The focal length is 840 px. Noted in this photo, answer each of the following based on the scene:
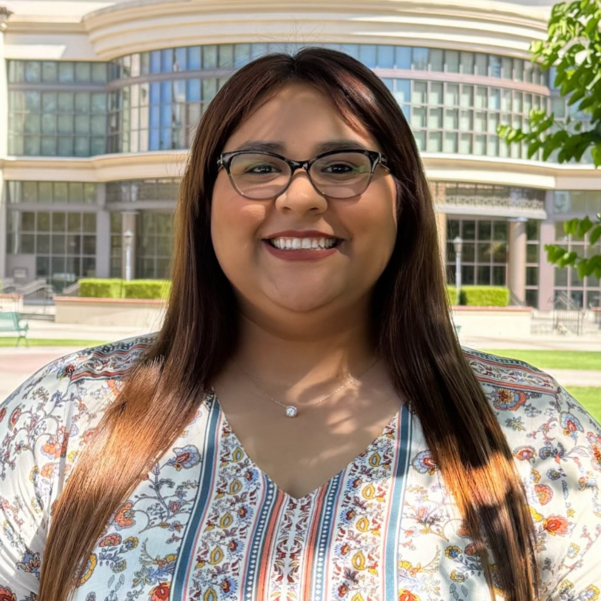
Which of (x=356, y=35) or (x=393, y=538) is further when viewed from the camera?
(x=356, y=35)

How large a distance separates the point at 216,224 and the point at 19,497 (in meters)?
0.82

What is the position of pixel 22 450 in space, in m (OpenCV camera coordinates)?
(-0.68, 0.37, 2.07)

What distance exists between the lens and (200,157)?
2215mm

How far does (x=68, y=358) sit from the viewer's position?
7.53ft

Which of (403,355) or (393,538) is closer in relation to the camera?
(393,538)

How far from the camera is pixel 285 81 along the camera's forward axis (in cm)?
213

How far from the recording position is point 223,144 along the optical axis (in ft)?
7.11

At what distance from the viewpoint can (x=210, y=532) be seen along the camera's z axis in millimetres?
1934

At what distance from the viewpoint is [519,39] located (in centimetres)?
3522

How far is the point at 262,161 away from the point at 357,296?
16.7 inches

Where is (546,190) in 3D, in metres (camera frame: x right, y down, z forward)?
(11.08, -4.95, 37.97)

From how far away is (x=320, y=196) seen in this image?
203cm

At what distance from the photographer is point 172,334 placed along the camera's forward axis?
92.1 inches

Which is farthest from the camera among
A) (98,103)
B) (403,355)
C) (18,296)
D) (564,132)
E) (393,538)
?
(98,103)

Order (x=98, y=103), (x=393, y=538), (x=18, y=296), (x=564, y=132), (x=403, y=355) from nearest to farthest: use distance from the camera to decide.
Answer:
(x=393, y=538) < (x=403, y=355) < (x=564, y=132) < (x=18, y=296) < (x=98, y=103)

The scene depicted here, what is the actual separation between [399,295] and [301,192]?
480 millimetres

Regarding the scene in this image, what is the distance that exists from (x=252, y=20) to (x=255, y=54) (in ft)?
108

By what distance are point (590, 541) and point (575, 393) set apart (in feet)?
34.9

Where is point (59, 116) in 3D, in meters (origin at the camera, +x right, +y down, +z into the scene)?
(-11.24, -8.60, 39.31)

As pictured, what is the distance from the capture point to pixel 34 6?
3838cm

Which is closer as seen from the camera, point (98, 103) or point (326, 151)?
point (326, 151)

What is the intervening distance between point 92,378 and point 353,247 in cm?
77
